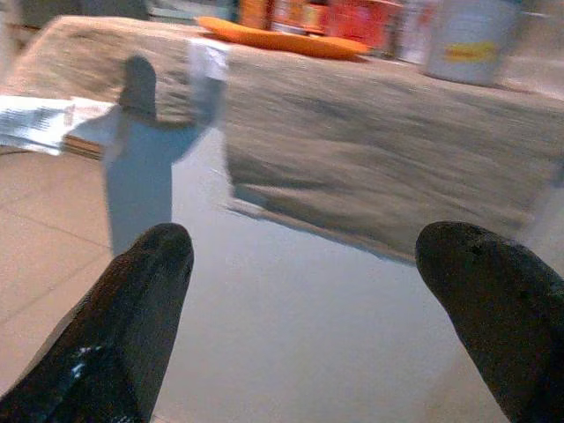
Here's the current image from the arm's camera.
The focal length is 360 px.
From the lens, the floor located at (x=291, y=345) is about 22.0 inches away.
From the viewpoint of this photo, the point at (x=508, y=175) is 13.1 inches away.
The picture puts the point at (x=32, y=49) at a depth of 16.6 inches.
The picture puts the point at (x=265, y=84) at a depth of 14.4 inches.
The picture puts the point at (x=233, y=33) at a depth of 14.8 inches.
The distance between the lens and the point at (x=349, y=86) is 13.5 inches.
In camera coordinates, the point at (x=500, y=51) has a depth of 13.9 inches.
Seen from the camera, the point at (x=85, y=136) lies at a depth of 17.6 inches.
